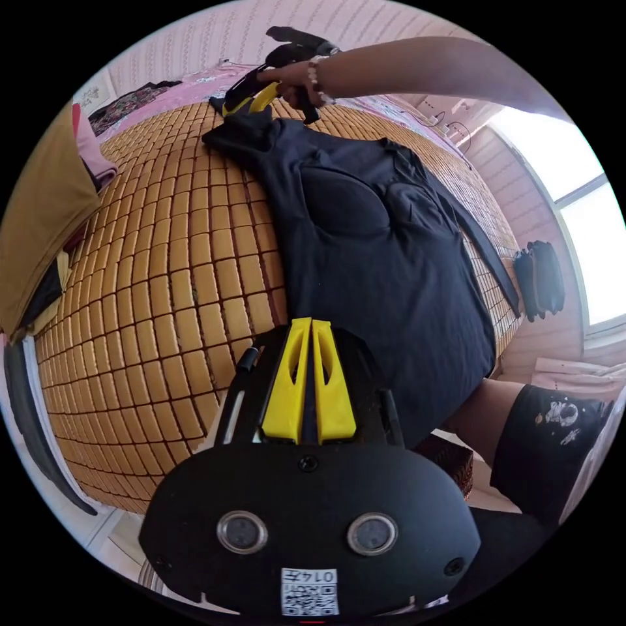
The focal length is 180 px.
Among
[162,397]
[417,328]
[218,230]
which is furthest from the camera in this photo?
[417,328]

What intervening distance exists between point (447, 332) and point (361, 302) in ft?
0.577

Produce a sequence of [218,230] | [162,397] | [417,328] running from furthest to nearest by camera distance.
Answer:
[417,328] > [218,230] > [162,397]

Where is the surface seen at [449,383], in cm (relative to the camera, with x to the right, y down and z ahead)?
(23.1, 11.0, 25.4)

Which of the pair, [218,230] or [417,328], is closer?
[218,230]

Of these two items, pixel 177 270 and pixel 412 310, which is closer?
pixel 177 270

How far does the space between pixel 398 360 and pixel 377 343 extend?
42 millimetres

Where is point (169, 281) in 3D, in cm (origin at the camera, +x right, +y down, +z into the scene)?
(-16.6, -4.3, 16.8)

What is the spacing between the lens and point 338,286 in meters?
0.221

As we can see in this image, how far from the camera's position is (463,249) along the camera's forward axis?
319mm

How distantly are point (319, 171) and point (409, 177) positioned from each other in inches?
9.82

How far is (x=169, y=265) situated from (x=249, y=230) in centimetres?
10.6

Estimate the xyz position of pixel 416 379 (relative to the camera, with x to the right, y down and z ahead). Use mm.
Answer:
(146, 87, 233)

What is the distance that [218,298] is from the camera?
184 mm

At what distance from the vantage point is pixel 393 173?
313mm

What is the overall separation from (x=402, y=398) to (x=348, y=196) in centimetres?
29.6

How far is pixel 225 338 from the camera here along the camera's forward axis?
181 mm

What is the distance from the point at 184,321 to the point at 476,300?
20.42 inches

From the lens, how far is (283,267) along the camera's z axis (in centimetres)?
21.1

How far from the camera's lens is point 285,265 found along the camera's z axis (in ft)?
0.679

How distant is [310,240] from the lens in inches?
8.47

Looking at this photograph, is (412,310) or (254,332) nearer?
(254,332)

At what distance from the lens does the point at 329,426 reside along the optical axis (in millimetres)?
62
